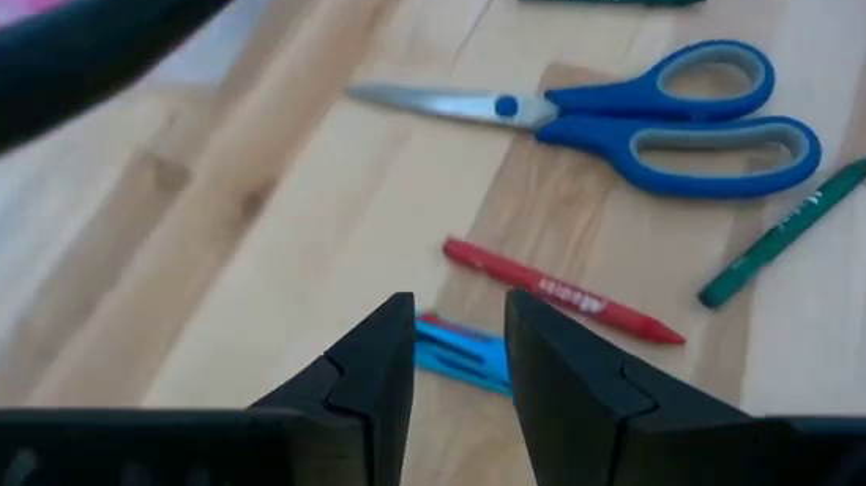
Guess how far the blue-handled scissors seen at (620, 119) is from the lens.

around 21 cm

how far should the hand go to the side and up or down to be in front of the blue-handled scissors seen at (620, 119)

8 cm right, 3 cm up

Work out how the tool tip must move in its own frame to touch the red crayon seen at (617, 316).

6 cm right, 3 cm down, 6 cm forward

By how much should the gripper move forward to bring its tips level with the green crayon seen at (810, 212)?

around 7 cm

What side-to-side motion aligns the claw with the green crayon seen at (810, 212)?

13 cm right

